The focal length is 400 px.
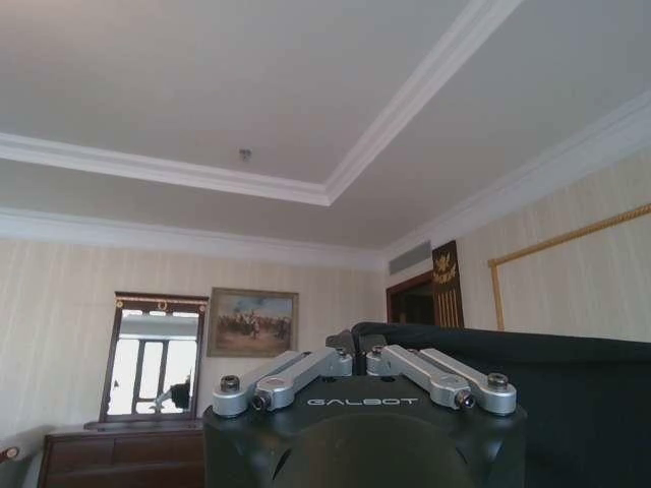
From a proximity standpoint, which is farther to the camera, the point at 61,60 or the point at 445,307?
the point at 445,307

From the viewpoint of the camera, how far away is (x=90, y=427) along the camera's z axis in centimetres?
275.4

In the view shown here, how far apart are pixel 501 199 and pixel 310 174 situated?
1337 mm

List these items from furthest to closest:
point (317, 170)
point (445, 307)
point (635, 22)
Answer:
1. point (445, 307)
2. point (317, 170)
3. point (635, 22)

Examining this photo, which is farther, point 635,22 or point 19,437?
point 19,437

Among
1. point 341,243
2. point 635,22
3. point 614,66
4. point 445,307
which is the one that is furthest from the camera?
point 341,243

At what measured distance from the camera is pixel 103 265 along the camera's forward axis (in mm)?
3301

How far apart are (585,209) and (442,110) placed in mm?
966

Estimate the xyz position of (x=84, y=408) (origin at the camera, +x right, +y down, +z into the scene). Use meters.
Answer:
(-1.816, 1.193, 2.988)

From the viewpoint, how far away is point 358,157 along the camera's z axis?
257.9 centimetres

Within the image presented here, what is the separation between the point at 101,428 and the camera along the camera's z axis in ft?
8.92

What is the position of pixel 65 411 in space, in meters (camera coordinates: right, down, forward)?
(-1.930, 1.197, 2.940)

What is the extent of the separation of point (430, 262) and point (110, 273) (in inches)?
106.05

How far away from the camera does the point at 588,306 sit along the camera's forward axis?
6.809 ft

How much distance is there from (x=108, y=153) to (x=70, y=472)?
2.02 meters

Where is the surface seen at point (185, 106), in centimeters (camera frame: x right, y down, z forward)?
(-74.5, -75.9, 210.9)

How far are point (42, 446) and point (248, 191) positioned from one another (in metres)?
2.08

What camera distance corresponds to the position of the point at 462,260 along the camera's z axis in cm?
306.5

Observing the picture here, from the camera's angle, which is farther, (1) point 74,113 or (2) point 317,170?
(2) point 317,170

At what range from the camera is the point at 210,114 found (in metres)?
2.18

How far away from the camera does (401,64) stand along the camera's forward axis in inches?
72.09

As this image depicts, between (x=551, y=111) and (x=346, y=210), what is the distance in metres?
1.61

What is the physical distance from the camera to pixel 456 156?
2.41 m
